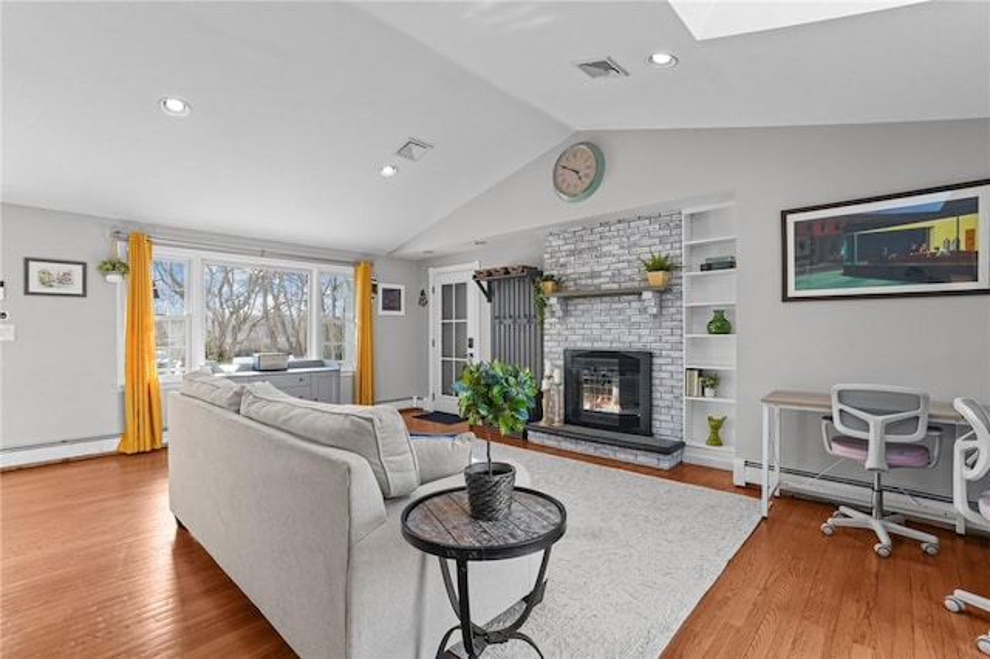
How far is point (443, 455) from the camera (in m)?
1.926
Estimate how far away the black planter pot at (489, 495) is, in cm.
154.7
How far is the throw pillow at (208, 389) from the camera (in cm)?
260.7
